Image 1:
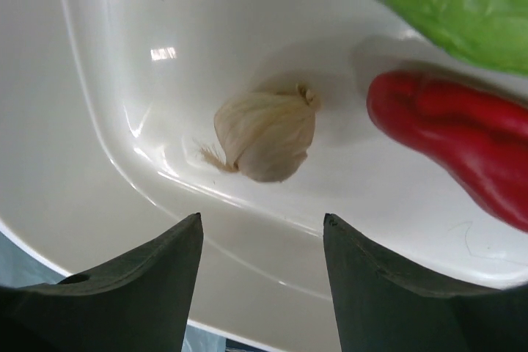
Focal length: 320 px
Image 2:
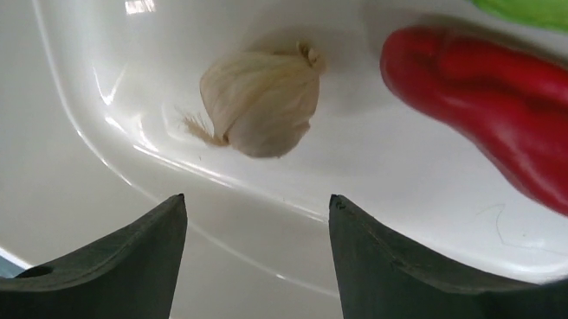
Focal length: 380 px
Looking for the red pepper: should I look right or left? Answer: Right.
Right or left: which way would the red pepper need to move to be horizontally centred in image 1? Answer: Left.
